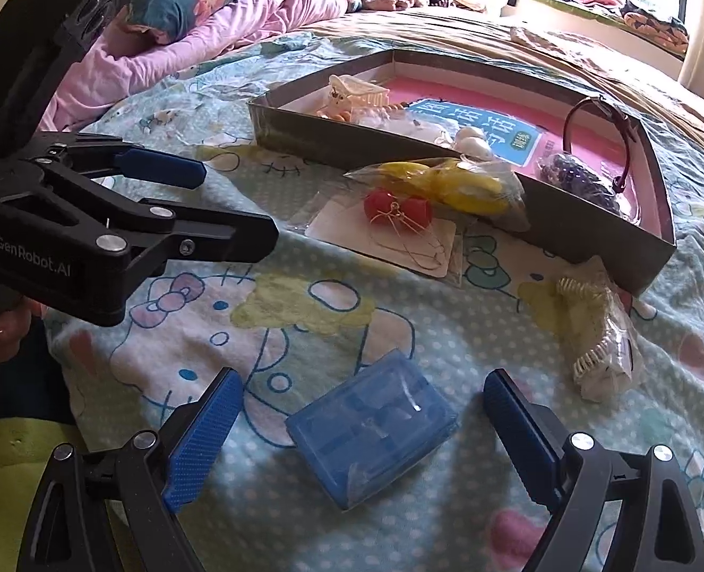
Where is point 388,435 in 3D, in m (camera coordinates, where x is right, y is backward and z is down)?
(0.009, -0.079, 0.039)

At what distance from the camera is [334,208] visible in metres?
0.168

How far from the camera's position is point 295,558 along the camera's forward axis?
0.073 m

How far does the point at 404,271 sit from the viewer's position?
0.141 meters

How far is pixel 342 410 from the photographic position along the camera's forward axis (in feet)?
0.278

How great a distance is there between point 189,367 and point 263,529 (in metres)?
0.069

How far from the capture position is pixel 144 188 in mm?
218

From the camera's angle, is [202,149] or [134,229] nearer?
[134,229]

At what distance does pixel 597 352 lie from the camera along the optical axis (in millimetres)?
95

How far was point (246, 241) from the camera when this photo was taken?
0.367 ft

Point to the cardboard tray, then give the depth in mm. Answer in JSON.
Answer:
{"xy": [604, 250], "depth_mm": 125}

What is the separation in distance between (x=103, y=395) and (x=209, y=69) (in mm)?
680

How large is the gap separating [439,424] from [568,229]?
0.385 feet

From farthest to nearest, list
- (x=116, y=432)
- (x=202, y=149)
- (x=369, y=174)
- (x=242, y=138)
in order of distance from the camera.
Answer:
(x=242, y=138)
(x=202, y=149)
(x=369, y=174)
(x=116, y=432)

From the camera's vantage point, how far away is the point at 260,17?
70.4 centimetres

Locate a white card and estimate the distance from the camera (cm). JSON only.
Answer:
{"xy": [350, 227], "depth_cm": 15.8}

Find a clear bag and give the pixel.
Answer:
(450, 182)

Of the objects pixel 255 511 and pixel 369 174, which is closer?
pixel 255 511

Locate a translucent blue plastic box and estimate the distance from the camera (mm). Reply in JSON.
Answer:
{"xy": [371, 423], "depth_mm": 82}

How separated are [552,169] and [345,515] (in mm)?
200

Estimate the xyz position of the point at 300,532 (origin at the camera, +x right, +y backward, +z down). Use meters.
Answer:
(-0.016, -0.078, 0.076)
